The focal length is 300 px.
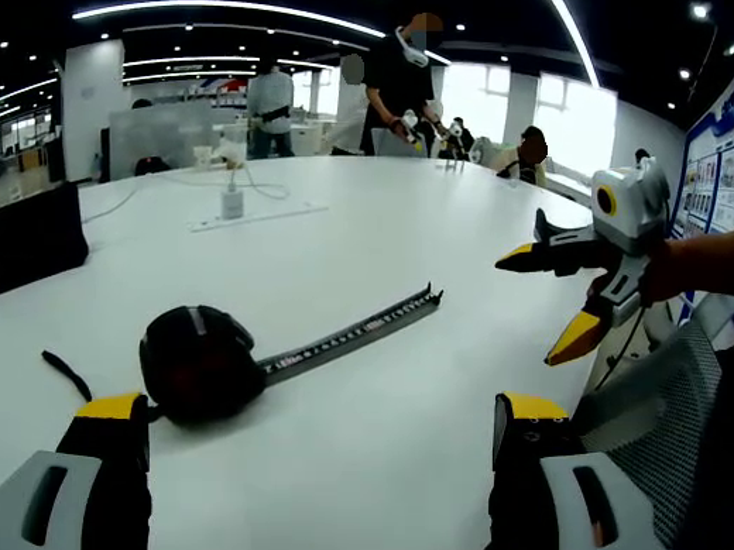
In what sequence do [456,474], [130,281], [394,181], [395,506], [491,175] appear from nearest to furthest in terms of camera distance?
[395,506] → [456,474] → [130,281] → [394,181] → [491,175]

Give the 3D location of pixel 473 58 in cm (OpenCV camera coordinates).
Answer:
(229.7, -422.7, 452.2)

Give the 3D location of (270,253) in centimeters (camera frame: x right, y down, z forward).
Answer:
(-15.0, -3.4, 44.7)

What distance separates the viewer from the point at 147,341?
159 millimetres

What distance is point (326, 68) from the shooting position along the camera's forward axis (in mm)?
5139

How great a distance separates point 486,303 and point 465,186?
86.0 cm

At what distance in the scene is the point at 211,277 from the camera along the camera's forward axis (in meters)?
0.366

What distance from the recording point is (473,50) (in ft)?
14.146

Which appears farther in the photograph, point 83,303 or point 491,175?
point 491,175

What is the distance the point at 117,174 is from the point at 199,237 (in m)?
0.821

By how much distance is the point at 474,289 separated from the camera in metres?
0.438

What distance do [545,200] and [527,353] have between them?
1248mm

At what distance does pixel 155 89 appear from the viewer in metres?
4.065

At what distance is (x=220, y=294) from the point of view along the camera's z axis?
339 mm

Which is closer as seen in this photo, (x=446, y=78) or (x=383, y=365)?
(x=383, y=365)

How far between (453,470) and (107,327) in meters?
0.380

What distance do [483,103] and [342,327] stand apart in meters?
6.082

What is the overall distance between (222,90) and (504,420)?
21.599ft

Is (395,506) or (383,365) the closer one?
(395,506)

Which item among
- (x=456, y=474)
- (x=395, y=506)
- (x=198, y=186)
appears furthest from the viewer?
(x=198, y=186)

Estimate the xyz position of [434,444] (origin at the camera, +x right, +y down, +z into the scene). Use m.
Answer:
(0.059, 0.140, 0.214)

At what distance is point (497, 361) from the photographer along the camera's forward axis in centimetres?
30.6

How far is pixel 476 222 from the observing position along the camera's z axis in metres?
0.737
